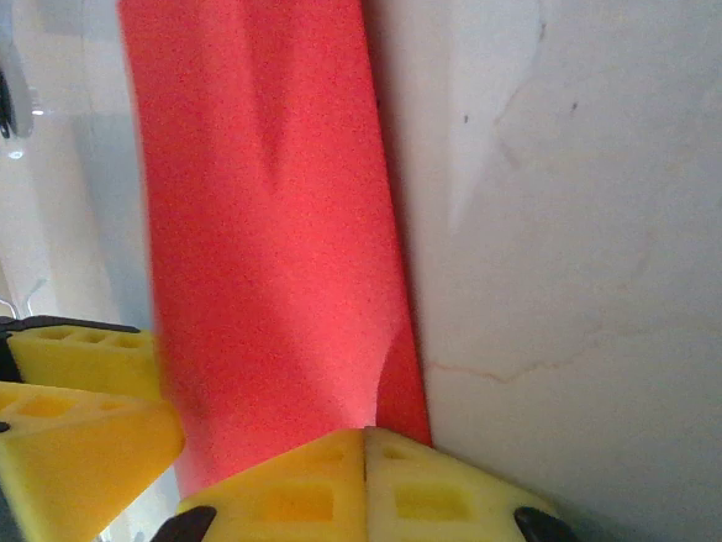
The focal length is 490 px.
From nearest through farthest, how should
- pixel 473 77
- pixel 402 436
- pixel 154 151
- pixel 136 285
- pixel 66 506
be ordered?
1. pixel 473 77
2. pixel 402 436
3. pixel 66 506
4. pixel 154 151
5. pixel 136 285

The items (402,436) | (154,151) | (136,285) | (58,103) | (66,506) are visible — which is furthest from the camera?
(58,103)

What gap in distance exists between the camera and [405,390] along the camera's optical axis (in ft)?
0.267

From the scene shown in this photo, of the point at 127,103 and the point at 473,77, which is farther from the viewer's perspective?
the point at 127,103

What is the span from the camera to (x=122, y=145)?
0.534ft

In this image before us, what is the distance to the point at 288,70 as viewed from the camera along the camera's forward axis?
0.085 meters

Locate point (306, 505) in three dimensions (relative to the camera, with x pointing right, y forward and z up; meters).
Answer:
(-0.008, 0.072, -0.035)

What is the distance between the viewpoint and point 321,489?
7.0 centimetres

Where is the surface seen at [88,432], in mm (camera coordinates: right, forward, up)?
(-63, 110, -37)

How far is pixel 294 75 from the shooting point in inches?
3.30

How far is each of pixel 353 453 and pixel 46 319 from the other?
14.8 centimetres

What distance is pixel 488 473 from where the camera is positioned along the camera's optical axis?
0.073 metres

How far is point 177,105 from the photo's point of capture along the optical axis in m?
0.120

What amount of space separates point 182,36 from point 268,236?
0.168ft

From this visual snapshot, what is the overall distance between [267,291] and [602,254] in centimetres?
7.2

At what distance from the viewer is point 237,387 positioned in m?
0.130

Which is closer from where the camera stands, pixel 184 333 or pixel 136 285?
pixel 184 333

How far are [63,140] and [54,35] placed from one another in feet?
0.156

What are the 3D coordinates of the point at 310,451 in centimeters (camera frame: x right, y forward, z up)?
(-0.8, 8.0, -3.0)

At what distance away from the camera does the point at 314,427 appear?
0.348 ft

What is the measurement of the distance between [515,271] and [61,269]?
317mm
